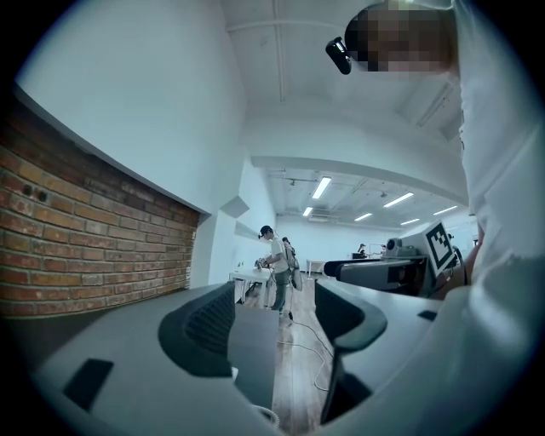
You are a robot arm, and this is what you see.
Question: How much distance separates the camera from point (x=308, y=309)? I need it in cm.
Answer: It's 228.3 cm away.

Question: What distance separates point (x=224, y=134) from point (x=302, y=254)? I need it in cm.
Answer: Around 435.9 cm.

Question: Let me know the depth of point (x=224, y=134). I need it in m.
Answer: 1.067 m from the camera.

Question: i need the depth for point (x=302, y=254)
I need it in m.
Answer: 4.550 m, roughly.

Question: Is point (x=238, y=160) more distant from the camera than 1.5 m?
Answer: No

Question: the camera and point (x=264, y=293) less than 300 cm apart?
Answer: Yes

